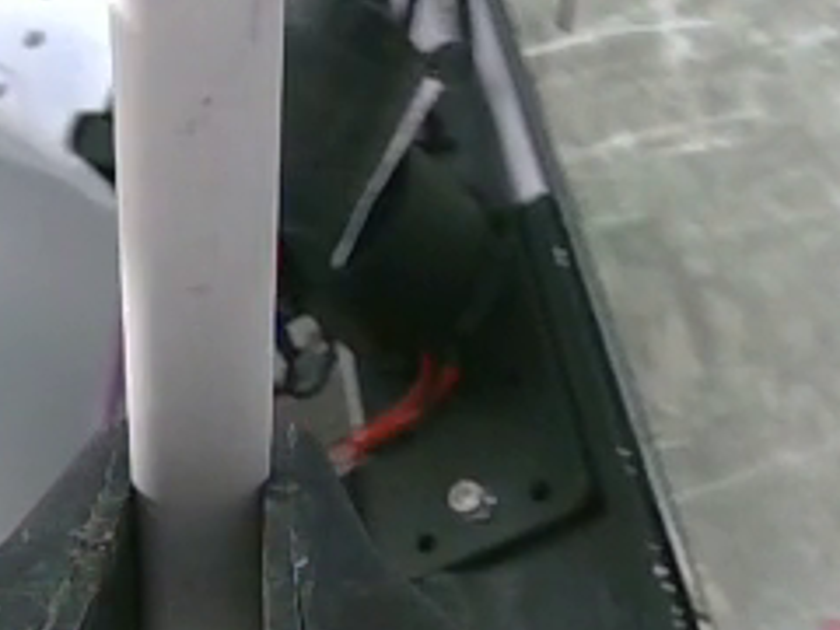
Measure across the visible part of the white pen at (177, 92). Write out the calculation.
Real span: about 1.2 cm
Opposite edges: (113, 92), (281, 92)
Span in pixels = 281 - 113 = 168 px
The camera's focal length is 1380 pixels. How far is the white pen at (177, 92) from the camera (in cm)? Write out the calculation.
Depth = focal length * real span / span in pixels = 1380 * 1.2 / 168 = 9.9 cm
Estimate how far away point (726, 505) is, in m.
0.37
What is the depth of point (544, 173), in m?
0.47
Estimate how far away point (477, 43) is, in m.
0.51
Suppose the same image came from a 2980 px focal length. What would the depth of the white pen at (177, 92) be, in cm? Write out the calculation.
Depth = focal length * real span / span in pixels = 2980 * 1.2 / 168 = 21.3 cm
